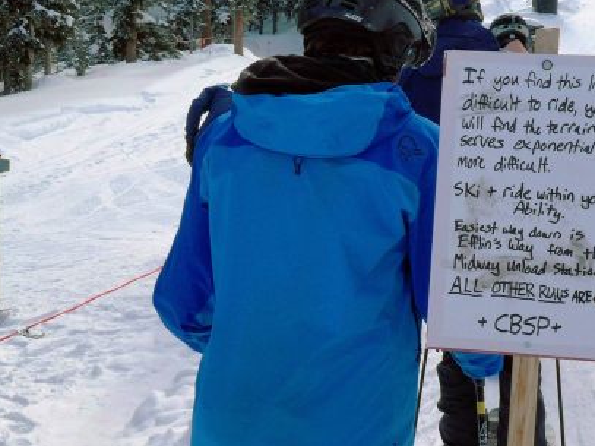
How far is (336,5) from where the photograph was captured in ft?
6.82

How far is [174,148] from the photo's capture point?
1590 centimetres

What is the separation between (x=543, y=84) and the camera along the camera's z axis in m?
2.37

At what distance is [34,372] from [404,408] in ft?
15.7

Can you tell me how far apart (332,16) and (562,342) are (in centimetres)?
107

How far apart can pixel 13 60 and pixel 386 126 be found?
1207 inches

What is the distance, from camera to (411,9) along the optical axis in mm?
2189

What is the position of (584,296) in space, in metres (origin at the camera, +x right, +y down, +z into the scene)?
(0.79, 0.20, 2.29)

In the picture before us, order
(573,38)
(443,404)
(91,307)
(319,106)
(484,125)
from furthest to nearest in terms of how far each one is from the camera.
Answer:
(573,38) → (91,307) → (443,404) → (484,125) → (319,106)

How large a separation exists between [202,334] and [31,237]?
9031mm

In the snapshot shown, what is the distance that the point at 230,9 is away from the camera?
32.6 metres

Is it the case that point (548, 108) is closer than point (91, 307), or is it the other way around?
point (548, 108)

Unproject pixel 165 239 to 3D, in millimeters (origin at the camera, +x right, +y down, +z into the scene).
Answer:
(-1512, 176, 10609)

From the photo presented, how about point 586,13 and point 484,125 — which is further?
point 586,13

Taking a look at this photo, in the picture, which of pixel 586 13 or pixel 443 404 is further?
pixel 586 13

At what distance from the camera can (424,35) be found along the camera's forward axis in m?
2.23

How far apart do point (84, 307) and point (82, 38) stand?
1602 inches

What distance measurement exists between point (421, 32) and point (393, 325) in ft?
2.50

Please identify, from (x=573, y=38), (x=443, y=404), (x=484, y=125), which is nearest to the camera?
(x=484, y=125)

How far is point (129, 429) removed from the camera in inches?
213

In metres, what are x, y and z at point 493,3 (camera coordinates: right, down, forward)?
(6.65, -7.48, 28.30)

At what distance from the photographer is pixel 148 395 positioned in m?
5.79

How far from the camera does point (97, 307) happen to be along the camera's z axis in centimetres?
769
